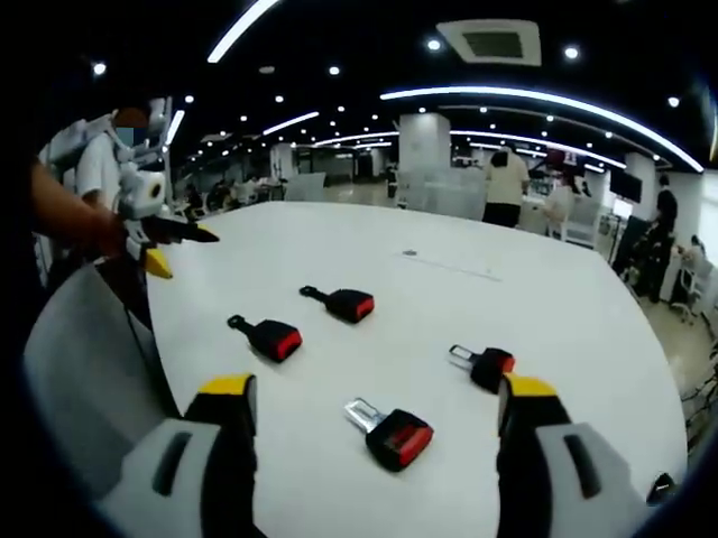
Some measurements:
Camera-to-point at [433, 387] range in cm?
24.5
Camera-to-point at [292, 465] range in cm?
15.6
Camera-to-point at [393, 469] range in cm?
15.5
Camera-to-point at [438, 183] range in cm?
135.0
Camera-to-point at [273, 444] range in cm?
17.5
